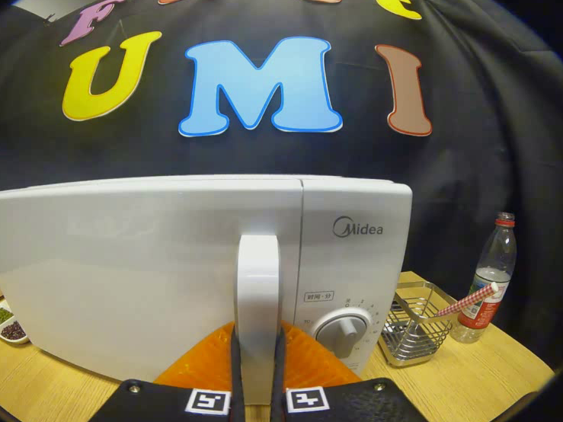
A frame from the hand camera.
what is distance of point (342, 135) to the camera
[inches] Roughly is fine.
roughly 19 inches
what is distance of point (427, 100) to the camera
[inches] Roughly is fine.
roughly 20 inches
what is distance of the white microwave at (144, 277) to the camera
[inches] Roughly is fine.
roughly 5 inches
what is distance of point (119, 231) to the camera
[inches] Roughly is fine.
roughly 5 inches
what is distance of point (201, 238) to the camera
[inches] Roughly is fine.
roughly 5 inches
